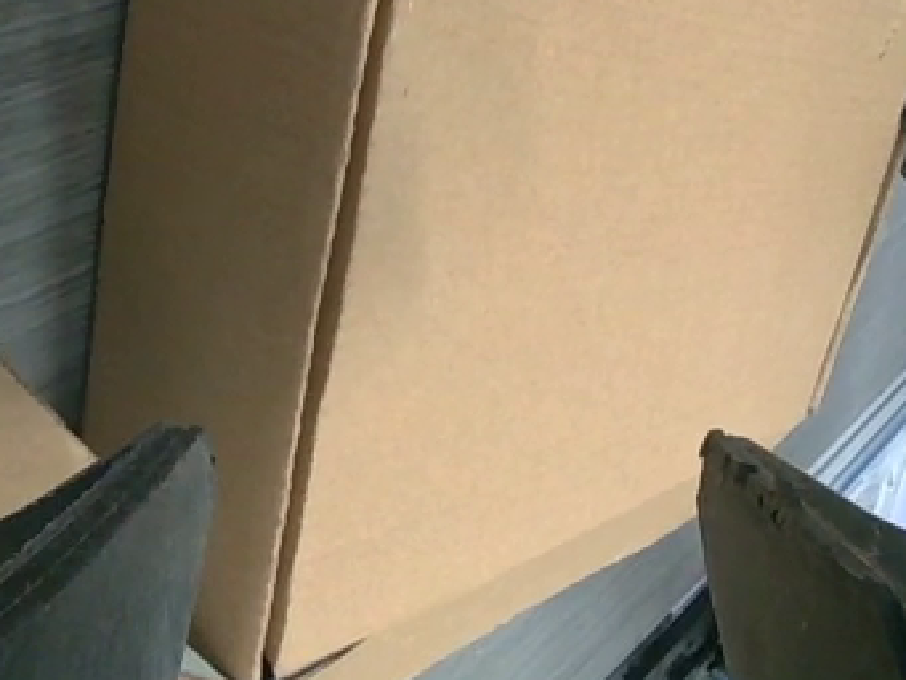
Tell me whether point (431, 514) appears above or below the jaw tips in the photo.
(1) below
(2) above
(1)

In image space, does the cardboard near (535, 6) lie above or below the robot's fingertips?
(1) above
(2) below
(1)

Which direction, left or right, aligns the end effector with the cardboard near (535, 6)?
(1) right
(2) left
(1)

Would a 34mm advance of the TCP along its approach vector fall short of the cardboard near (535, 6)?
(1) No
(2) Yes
(2)

